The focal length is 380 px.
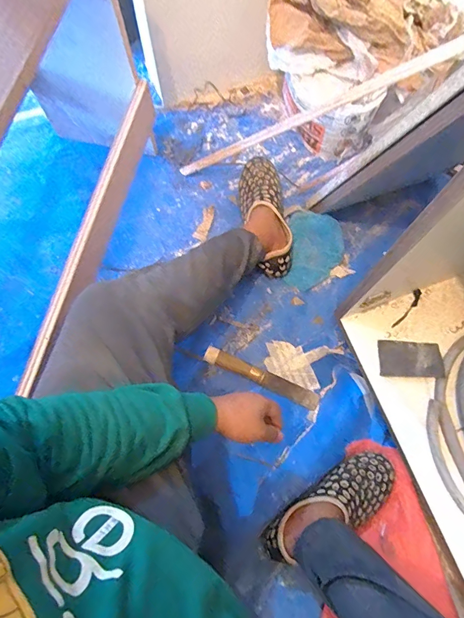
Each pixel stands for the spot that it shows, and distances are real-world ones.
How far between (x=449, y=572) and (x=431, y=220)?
679 mm

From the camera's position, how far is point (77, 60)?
0.74 meters

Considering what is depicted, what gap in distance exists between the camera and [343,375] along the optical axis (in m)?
0.77

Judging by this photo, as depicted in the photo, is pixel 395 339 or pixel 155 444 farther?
pixel 395 339

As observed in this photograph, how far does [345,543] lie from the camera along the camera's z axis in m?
0.57

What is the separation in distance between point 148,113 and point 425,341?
2.301ft

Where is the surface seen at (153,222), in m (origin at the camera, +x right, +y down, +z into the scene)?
(-0.179, -0.200, 0.885)

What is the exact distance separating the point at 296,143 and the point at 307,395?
622 millimetres

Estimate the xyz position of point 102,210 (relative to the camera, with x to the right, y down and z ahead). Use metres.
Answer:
(-0.230, -0.174, 0.689)

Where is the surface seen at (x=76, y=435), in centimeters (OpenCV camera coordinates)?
(-15.6, 12.8, 38.2)

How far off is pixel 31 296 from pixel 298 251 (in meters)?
0.60

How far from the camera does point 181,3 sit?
0.82 m

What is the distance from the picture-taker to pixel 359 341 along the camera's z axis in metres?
0.70

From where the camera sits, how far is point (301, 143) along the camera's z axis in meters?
0.95

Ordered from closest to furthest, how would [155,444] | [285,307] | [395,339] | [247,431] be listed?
1. [155,444]
2. [247,431]
3. [395,339]
4. [285,307]

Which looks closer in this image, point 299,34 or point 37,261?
point 299,34

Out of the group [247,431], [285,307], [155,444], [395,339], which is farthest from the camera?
[285,307]

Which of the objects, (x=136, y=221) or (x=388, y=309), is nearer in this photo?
(x=388, y=309)

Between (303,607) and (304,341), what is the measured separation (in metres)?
0.49

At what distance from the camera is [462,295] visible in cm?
72.0

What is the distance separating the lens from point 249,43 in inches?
37.17

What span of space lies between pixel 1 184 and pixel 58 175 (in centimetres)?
12.4

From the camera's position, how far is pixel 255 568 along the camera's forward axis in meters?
0.68
